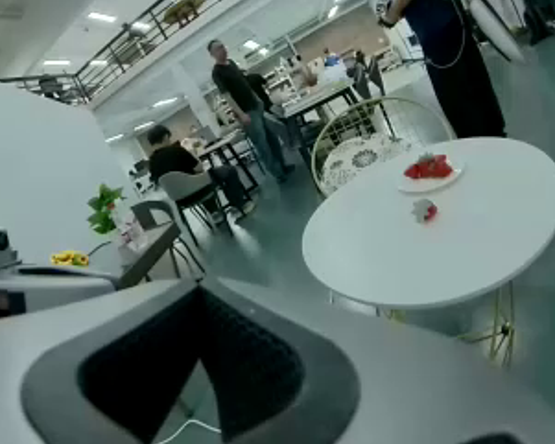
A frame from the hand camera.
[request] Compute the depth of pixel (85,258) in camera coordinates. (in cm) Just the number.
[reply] 93.5
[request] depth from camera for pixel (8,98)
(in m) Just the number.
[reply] 1.918
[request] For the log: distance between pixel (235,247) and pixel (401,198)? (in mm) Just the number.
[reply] 1928
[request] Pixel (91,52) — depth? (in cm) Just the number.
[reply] 428.9
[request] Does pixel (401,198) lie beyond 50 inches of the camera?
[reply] No.
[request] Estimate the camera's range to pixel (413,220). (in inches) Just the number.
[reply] 19.3
